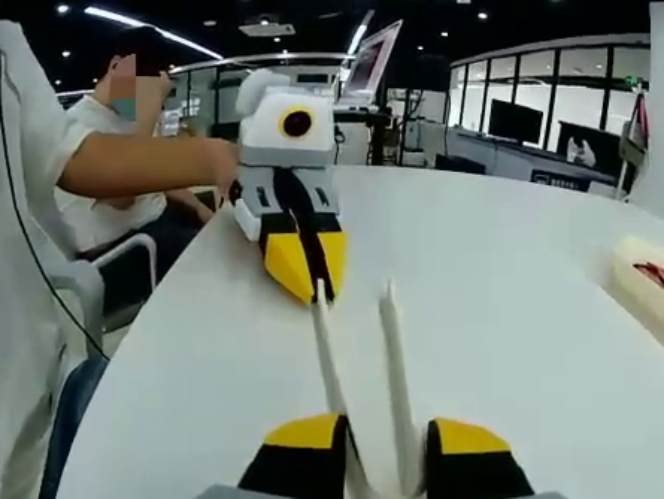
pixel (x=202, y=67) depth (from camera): 483 cm
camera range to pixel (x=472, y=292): 21 cm
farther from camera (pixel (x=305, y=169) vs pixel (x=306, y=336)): Pixel (x=305, y=169)
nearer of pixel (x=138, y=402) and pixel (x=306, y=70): Pixel (x=138, y=402)
